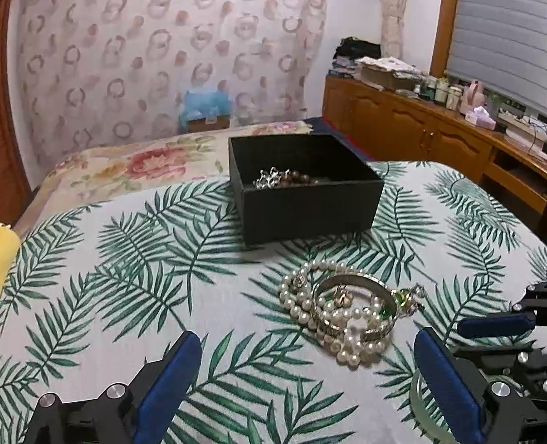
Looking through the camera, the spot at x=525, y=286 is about 21 centimeters away.
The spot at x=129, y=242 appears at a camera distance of 25 centimeters.
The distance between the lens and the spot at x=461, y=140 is 113 centimeters.
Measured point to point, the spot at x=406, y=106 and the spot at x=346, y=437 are 172 centimeters apart.
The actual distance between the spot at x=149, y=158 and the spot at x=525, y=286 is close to 128 centimeters.
